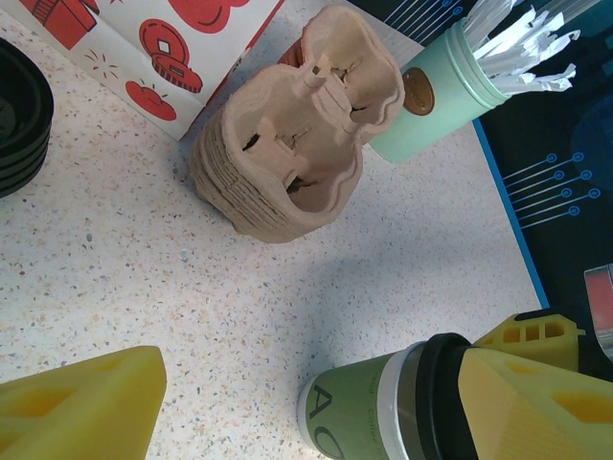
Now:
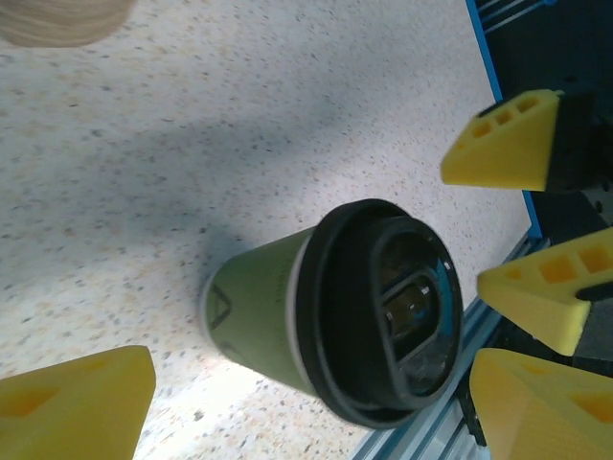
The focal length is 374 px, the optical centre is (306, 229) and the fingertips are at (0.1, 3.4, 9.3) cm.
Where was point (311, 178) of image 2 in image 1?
[384, 330]
